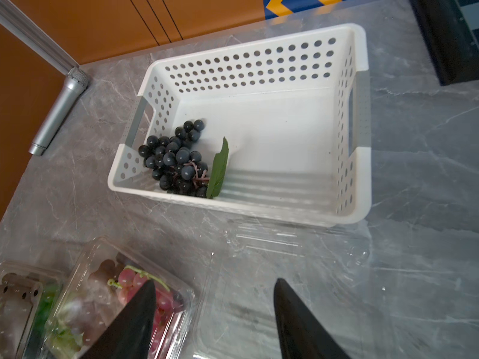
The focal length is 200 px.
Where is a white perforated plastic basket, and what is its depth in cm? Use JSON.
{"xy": [279, 94], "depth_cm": 32.2}
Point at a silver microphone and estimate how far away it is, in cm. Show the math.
Pixel: (76, 83)
Edge pixels: (37, 155), (82, 70)
Size in pixels = √((82 - 37)² + (155 - 70)²) = 96 px
Physical size ≈ 23.2 cm
Depth = focal length · physical size / size in pixels = 200 · 23.2 / 96 = 48.3 cm
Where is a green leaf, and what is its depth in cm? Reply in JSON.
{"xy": [219, 161], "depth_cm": 25.2}
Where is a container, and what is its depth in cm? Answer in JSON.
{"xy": [92, 302], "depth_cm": 24.4}
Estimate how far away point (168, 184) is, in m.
0.29
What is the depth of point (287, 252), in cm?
24.6
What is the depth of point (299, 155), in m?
0.28
